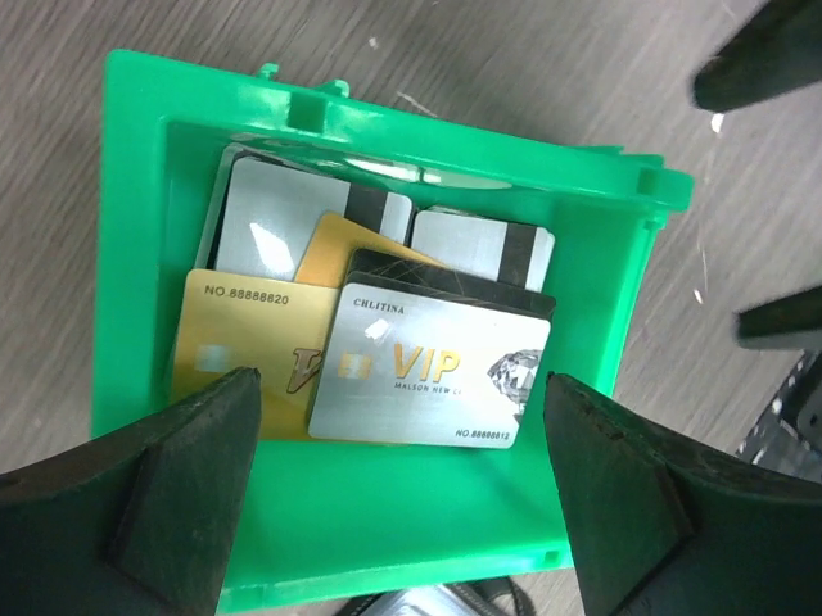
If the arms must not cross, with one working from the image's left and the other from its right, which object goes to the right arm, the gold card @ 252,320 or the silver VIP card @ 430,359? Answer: the silver VIP card
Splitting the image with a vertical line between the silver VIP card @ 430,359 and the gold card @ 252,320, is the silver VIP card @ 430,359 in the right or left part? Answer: right
